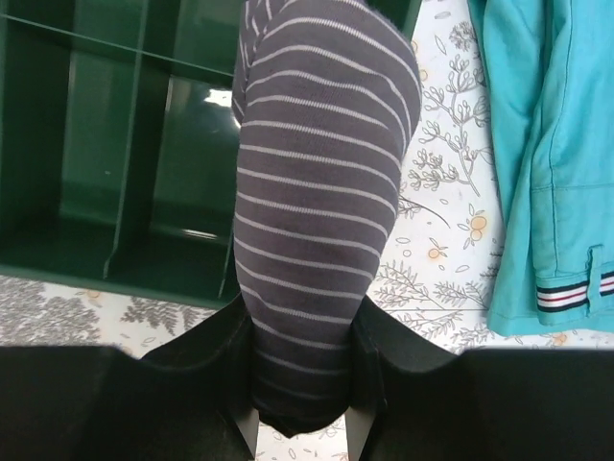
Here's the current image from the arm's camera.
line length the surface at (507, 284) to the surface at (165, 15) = 29.8 centimetres
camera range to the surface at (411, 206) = 28.7 centimetres
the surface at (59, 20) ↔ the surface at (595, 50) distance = 33.6 centimetres
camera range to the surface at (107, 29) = 23.1 centimetres
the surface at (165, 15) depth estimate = 21.1 centimetres
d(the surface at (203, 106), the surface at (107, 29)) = 7.2 centimetres
